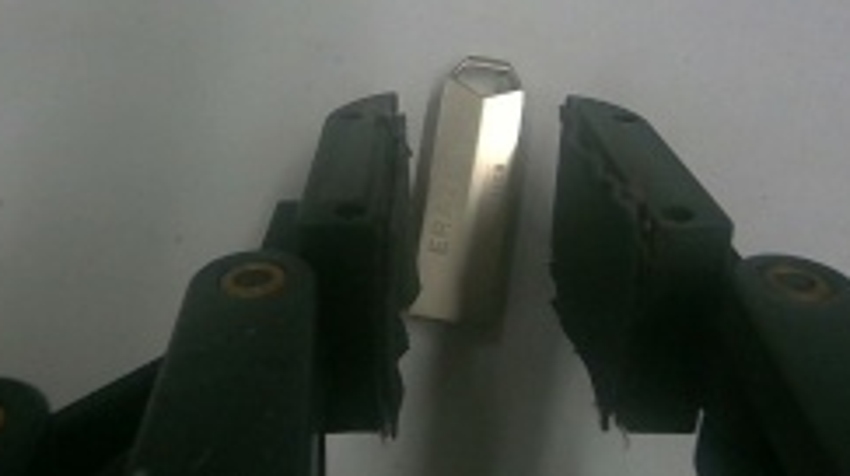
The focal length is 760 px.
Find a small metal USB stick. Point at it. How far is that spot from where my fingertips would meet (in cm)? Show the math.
Where the fingertips would meet: at (474, 187), depth ≈ 11.4 cm
Small metal USB stick: at (466, 194), depth ≈ 10.6 cm
Ahead = object depth − fingertip depth = 10.6 − 11.4 = -0.8 cm
Right of the fingertips ≈ -0.2 cm
Down from the fingertips ≈ 0.0 cm
Total distance = √(ahead² + right² + down²) = √((-0.8)² + (-0.2)² + 0.0²) = 0.8 cm
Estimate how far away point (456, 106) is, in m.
0.110
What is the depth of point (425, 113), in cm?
11.3
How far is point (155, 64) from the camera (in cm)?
11.4
